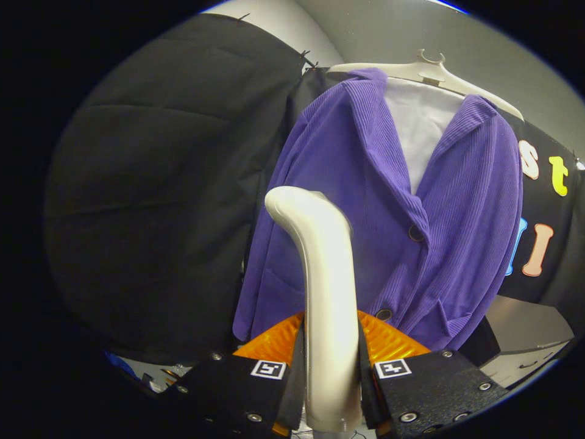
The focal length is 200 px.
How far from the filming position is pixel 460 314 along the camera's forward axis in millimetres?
167

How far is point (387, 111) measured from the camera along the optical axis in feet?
0.736

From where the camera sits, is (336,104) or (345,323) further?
(336,104)

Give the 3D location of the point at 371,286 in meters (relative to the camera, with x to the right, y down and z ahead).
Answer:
(0.095, 0.095, 0.220)

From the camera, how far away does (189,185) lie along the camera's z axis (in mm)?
648

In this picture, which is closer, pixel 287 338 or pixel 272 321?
pixel 287 338

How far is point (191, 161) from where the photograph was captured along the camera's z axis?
631 millimetres

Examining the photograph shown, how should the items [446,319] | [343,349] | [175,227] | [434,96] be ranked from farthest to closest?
[175,227]
[434,96]
[446,319]
[343,349]

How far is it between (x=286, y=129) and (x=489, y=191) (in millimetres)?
1003

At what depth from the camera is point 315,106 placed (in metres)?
0.281

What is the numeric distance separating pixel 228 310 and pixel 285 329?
0.887 meters

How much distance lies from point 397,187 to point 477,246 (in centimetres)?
14.0

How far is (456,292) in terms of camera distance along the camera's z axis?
0.173 meters

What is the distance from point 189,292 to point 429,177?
2.856 feet

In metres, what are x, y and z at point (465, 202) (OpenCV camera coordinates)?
(0.197, -0.026, 0.167)

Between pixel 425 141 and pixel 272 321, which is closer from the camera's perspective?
pixel 425 141

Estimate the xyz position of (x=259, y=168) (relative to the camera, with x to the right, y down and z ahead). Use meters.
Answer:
(-0.152, -0.258, 0.862)

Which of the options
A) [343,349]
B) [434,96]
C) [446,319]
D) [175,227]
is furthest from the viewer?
[175,227]

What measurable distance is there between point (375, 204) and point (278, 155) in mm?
790

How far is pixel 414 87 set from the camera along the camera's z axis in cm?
20.1

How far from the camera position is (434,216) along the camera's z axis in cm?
18.6

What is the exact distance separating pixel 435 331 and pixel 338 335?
0.645 feet

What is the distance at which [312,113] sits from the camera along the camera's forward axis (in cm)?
28.2
